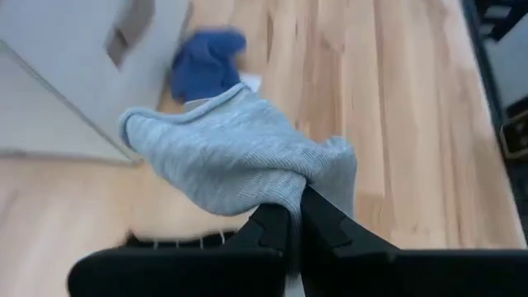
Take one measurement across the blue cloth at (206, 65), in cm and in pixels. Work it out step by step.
True size ≈ 8.5 cm
Opposite edges: (172, 65), (235, 65)
Size in pixels = 235 - 172 = 63 px
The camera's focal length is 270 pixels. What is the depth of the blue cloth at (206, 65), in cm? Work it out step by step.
Depth = focal length · true size / size in pixels = 270 · 8.5 / 63 = 36.4 cm
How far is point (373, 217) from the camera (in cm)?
29.5
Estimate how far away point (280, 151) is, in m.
0.097
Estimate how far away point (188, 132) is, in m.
0.111
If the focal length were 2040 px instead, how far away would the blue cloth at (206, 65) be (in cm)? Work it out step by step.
Depth = focal length · true size / size in pixels = 2040 · 8.5 / 63 = 275.2 cm
